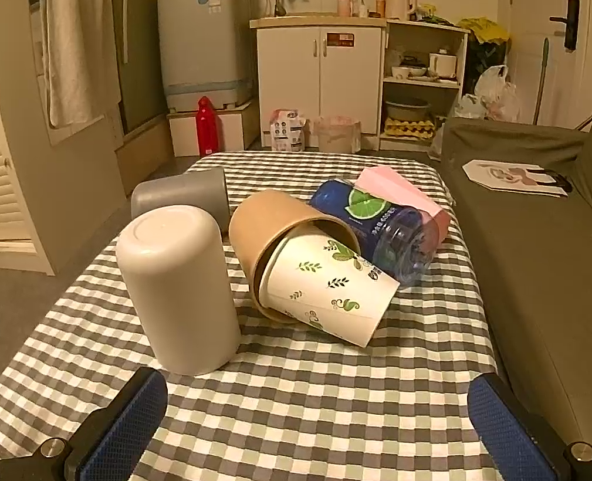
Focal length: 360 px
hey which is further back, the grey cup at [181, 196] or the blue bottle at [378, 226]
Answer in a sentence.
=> For the grey cup at [181, 196] versus the blue bottle at [378, 226], the deeper object is the grey cup.
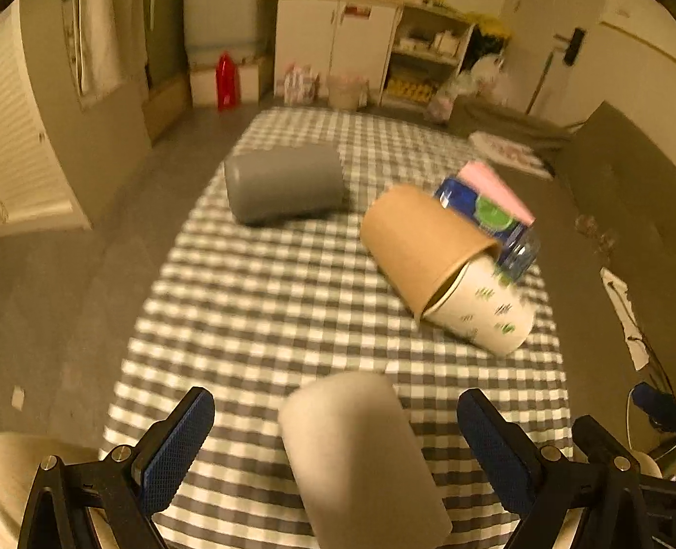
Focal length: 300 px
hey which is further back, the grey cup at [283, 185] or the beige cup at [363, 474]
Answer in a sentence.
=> For the grey cup at [283, 185] versus the beige cup at [363, 474], the deeper object is the grey cup.
